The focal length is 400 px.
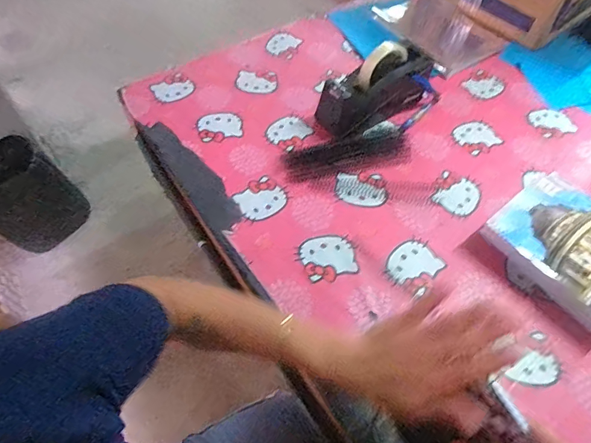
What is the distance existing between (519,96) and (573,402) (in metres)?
0.565

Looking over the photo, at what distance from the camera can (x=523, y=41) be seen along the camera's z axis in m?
0.885

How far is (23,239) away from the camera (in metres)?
1.556

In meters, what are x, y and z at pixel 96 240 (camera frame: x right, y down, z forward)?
(-0.851, 0.081, 1.705)

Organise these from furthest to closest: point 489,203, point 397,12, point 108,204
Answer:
point 108,204 > point 397,12 > point 489,203

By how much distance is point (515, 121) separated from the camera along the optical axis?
0.769 meters

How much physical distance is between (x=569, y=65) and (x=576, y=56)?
1.52 inches

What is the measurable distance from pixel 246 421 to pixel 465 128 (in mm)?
631

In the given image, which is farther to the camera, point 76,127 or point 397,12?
point 76,127

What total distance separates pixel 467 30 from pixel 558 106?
0.318 m

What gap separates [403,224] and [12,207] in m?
1.469

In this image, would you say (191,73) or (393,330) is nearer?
(393,330)

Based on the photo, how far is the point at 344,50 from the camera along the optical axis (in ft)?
2.848

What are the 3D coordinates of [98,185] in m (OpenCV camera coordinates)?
(-0.894, -0.166, 1.808)

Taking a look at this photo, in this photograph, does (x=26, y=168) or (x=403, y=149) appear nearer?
(x=403, y=149)

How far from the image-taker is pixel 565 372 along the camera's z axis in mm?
518

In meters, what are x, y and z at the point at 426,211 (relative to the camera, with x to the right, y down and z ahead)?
(0.206, -0.016, 0.642)

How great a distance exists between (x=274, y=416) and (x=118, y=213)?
1373 mm

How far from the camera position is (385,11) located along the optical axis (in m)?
1.069

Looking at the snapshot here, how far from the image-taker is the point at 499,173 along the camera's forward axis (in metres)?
0.691

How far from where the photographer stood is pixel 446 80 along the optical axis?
0.820 meters

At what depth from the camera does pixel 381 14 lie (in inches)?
42.54

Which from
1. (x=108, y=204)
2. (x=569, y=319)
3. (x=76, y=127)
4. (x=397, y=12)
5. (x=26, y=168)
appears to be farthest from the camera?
(x=76, y=127)
